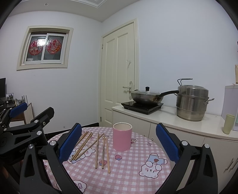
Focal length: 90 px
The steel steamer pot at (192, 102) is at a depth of 47.0 cm.
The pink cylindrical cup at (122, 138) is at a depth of 34.3 cm.
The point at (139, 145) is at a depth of 39.0 cm.
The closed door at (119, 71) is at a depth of 144.4 cm.
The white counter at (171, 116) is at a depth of 60.3 cm.
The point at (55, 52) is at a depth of 127.7 cm.
